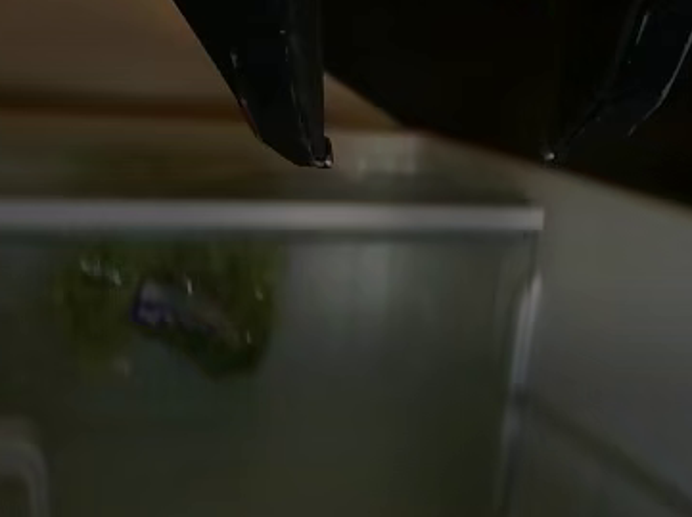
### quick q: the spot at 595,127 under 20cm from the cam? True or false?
True.

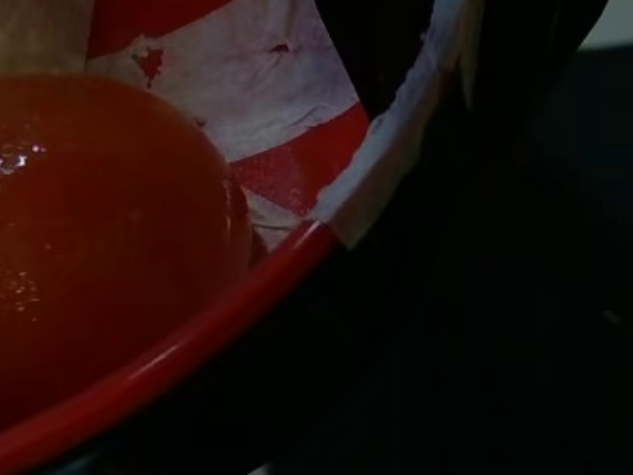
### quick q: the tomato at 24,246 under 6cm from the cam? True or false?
False.

